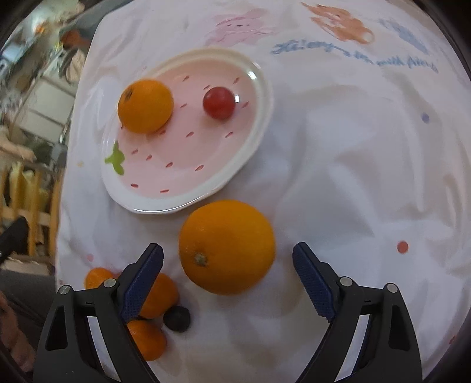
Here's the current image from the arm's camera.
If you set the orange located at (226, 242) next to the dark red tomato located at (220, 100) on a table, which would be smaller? dark red tomato
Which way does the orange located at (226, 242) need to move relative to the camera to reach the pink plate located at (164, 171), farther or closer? farther
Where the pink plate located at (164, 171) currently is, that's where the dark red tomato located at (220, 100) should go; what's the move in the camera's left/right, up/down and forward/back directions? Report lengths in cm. 6 to the left, then 6 down, then 3 forward
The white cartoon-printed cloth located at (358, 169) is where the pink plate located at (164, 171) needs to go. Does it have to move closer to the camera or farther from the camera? closer
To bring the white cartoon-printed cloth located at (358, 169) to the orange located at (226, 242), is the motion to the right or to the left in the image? left
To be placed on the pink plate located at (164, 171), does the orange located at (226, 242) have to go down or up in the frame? up
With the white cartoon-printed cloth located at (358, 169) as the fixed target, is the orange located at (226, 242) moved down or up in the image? up
